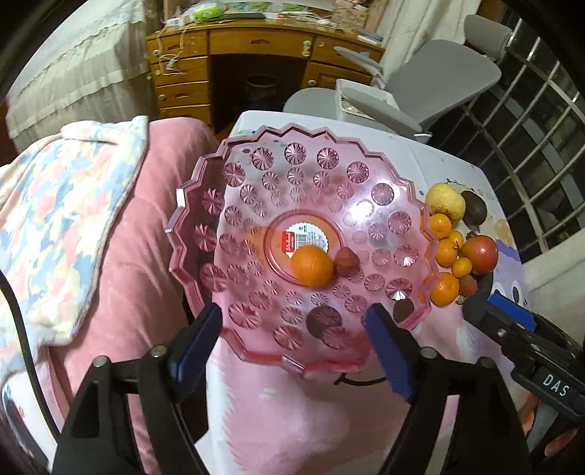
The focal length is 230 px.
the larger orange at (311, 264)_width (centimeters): 3.7
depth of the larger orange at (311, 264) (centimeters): 20.9
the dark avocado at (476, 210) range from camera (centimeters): 29.9
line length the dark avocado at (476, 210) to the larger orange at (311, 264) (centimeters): 33.6
